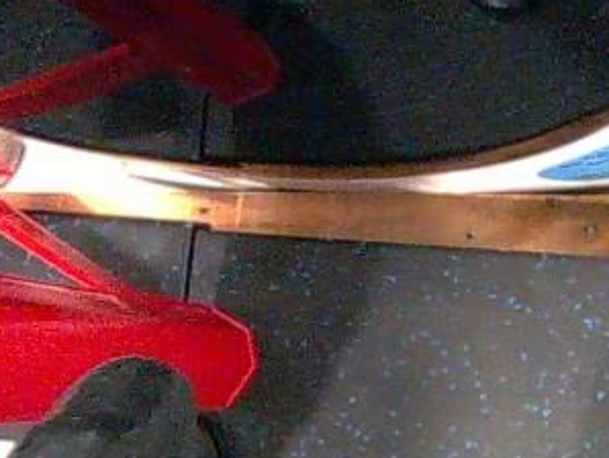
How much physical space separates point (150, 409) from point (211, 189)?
64.8cm

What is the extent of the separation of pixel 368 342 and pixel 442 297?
6.5 centimetres

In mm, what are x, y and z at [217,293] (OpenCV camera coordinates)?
(-69, 53, 660)

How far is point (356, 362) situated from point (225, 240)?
14.7 cm

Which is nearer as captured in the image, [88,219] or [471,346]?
[471,346]

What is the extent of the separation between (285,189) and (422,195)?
0.377 ft

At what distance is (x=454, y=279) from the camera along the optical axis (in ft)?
2.012

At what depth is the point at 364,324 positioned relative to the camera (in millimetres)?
624

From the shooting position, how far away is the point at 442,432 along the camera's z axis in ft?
1.946

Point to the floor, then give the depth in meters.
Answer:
(538, 369), 0.584 meters

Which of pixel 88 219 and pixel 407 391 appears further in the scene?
pixel 88 219

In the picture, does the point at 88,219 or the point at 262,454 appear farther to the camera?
the point at 88,219

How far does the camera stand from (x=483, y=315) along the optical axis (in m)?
0.602

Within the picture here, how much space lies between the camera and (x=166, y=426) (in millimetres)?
86

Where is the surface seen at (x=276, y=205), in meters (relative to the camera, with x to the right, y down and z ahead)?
(-0.023, -0.018, 0.708)

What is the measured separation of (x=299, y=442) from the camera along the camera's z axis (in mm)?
619

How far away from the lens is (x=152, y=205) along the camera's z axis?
2.397 ft

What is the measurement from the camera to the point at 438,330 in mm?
608
